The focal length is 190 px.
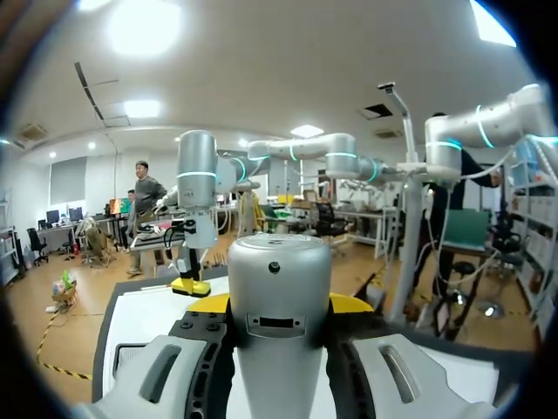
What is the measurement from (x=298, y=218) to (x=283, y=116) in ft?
7.032

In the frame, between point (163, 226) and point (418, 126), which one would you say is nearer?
point (163, 226)

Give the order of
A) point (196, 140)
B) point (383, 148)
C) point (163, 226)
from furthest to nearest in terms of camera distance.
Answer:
point (383, 148) → point (163, 226) → point (196, 140)

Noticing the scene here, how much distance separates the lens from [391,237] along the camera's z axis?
3.082 meters

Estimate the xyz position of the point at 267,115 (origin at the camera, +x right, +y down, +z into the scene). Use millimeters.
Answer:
(-318, -1949, 3206)

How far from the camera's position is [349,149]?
0.641m

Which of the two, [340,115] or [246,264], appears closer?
[246,264]

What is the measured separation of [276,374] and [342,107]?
349.8 centimetres

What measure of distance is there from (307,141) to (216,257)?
8.719 ft

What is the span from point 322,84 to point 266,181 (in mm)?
3509

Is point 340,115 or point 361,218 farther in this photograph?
point 361,218

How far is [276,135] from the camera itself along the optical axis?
14.311 ft

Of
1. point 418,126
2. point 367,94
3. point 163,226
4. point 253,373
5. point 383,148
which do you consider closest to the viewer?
point 253,373

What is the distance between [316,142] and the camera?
0.688 metres

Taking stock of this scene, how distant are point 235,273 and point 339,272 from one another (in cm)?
252.2

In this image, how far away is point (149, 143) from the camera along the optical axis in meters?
3.388

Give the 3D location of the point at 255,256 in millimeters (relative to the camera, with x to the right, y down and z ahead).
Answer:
(-11, 16, 73)

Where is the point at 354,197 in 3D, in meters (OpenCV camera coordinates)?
(1.464, -0.379, 3.617)

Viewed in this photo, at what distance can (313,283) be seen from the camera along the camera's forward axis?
73 millimetres

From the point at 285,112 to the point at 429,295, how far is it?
361.6 centimetres

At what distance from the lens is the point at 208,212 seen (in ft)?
1.430

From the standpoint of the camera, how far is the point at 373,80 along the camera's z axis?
1.775 m

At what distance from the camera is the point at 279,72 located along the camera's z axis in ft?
5.965
